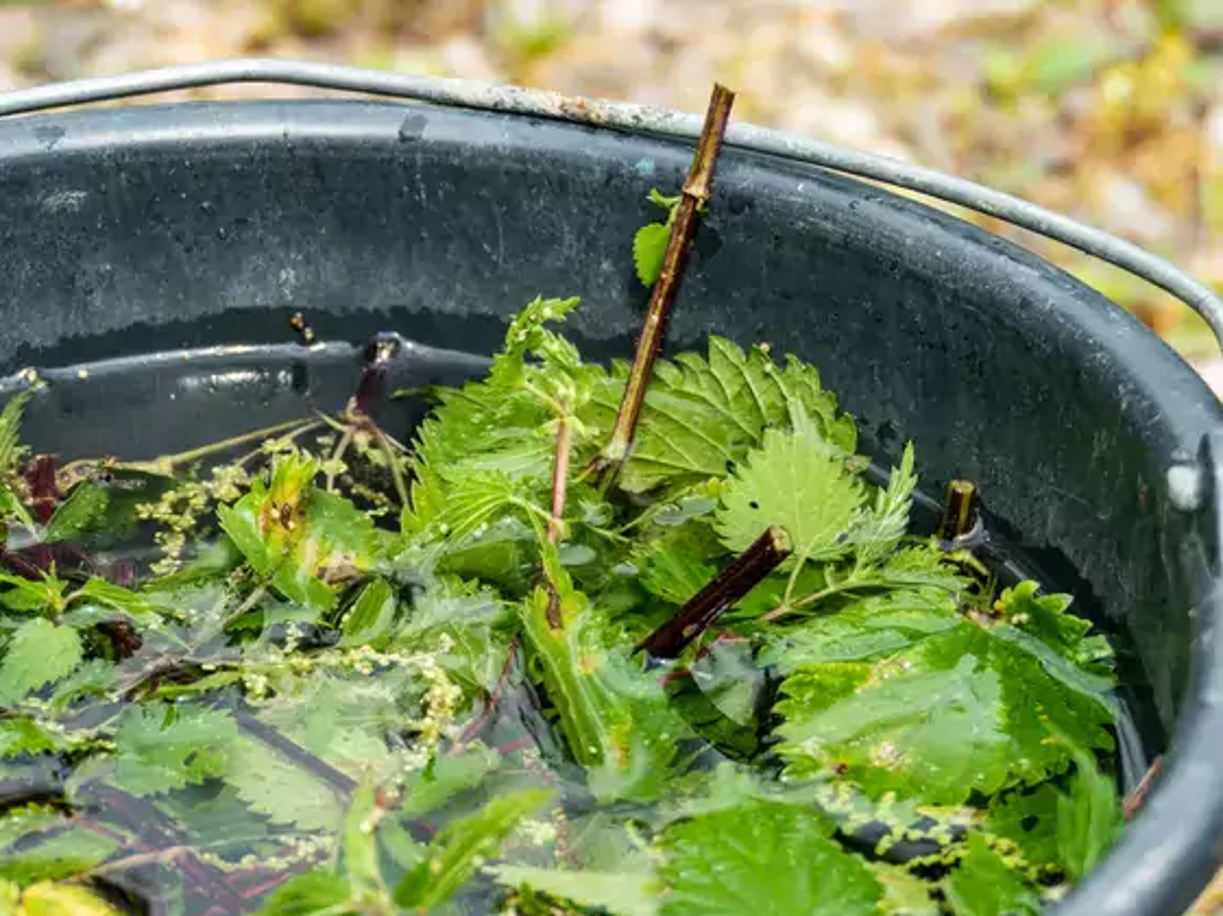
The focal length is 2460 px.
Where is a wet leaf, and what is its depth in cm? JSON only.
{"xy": [761, 875], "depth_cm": 41.5}
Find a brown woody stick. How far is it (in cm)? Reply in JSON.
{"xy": [668, 288], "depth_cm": 52.4}
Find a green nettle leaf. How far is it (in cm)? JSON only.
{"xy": [940, 716], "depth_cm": 45.1}
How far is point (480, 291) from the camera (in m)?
0.555
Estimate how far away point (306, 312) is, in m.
0.567
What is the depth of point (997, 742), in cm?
44.6
